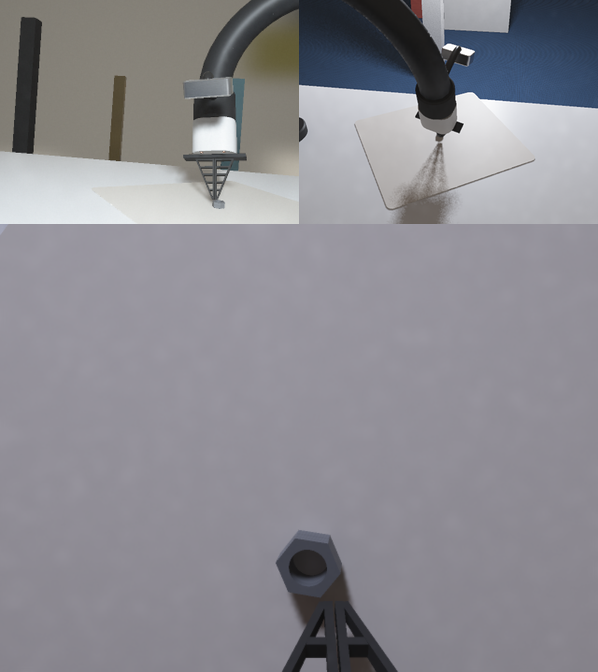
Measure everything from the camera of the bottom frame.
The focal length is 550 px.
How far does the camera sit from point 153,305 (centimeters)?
15.7 centimeters

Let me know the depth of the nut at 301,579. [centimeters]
15.8 centimeters

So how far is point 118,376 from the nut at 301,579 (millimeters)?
80 millimeters

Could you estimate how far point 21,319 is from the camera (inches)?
6.4 inches

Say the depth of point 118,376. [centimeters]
16.1 centimeters

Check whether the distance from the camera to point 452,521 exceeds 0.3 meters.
nope

